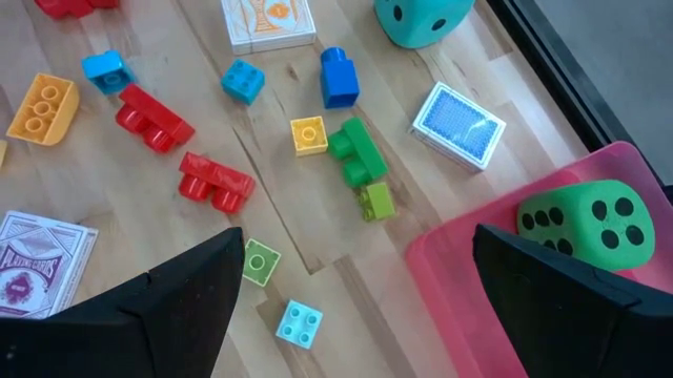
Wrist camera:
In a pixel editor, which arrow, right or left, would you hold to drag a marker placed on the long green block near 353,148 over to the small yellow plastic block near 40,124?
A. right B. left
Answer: B. left
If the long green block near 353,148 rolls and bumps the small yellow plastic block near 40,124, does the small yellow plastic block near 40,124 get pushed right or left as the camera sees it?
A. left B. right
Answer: A. left
